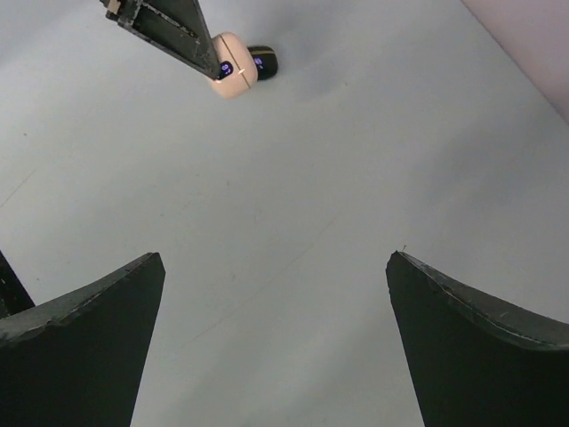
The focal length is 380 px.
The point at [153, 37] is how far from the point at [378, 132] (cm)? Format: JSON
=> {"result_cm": 30.4}
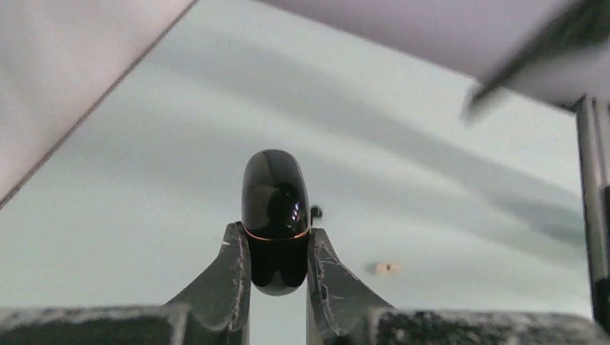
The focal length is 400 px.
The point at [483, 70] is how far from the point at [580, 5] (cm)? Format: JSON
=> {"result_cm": 73.9}
